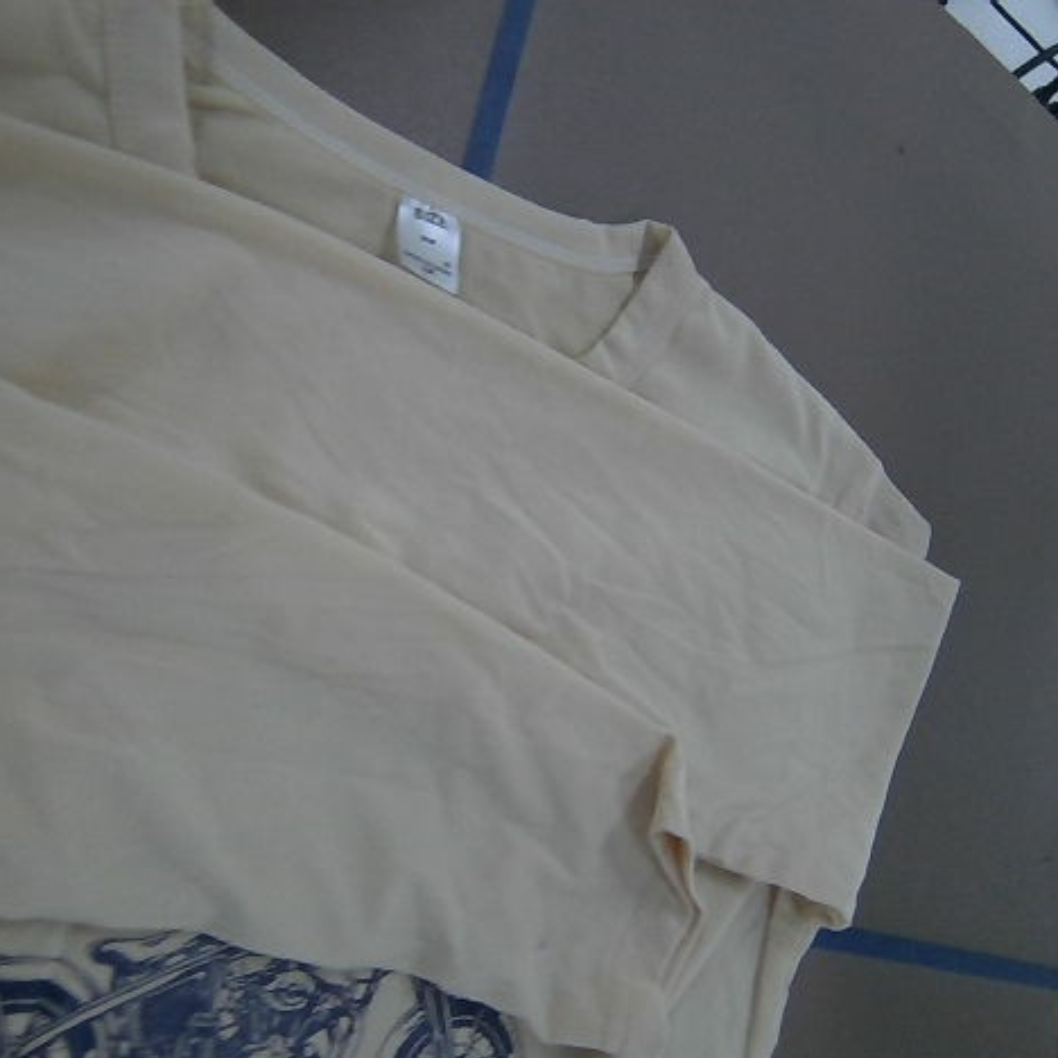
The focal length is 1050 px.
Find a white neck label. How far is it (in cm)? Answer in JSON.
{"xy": [428, 236], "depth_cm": 31.2}
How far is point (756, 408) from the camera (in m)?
0.386
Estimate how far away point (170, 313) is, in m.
0.268
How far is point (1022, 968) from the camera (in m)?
0.466
